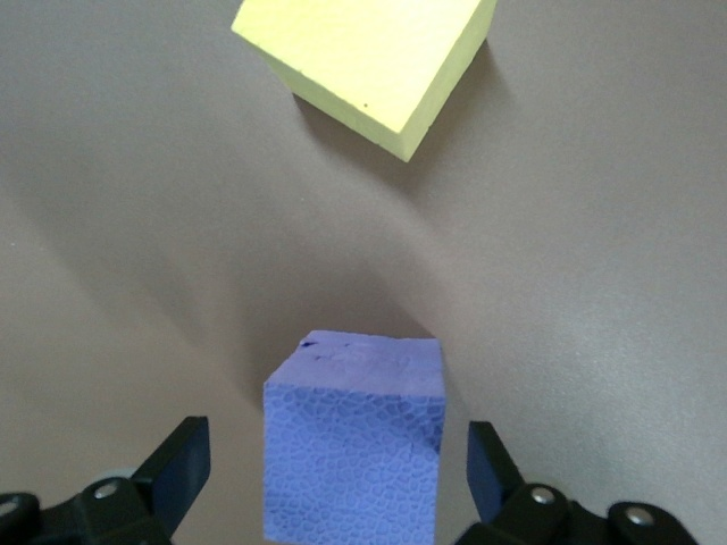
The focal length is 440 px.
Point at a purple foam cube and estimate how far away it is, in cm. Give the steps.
Location: (354, 403)
Endpoints: (265, 438), (441, 438)
Apparent span = 441 − 265 = 176 px
Real span ≈ 5.8 cm
Depth = focal length × real span ÷ apparent span = 440 × 5.8 ÷ 176 = 14.5 cm
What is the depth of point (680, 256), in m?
0.18
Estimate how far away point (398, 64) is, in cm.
12.4
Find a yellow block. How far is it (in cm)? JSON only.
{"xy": [379, 63], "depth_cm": 12.5}
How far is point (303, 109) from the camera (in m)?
0.19
